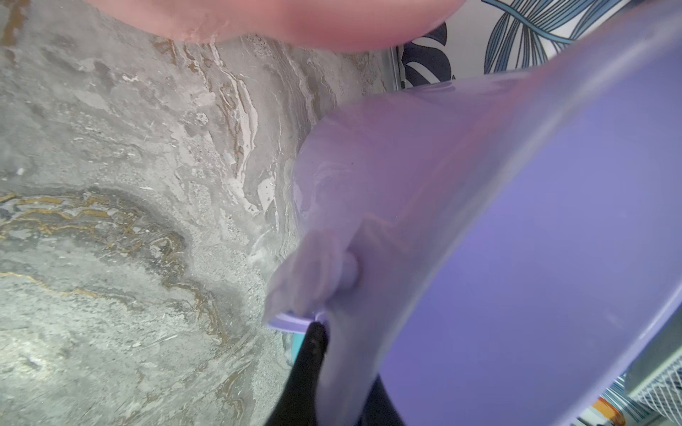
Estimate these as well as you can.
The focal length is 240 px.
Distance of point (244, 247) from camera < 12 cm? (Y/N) N
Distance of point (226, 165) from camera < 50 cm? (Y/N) Y
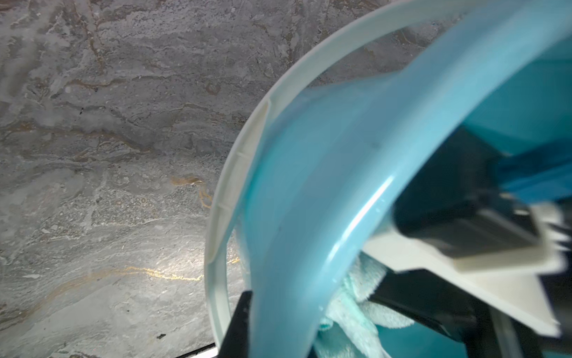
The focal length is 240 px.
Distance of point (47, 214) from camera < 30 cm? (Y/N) Y
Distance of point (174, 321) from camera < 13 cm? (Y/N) N
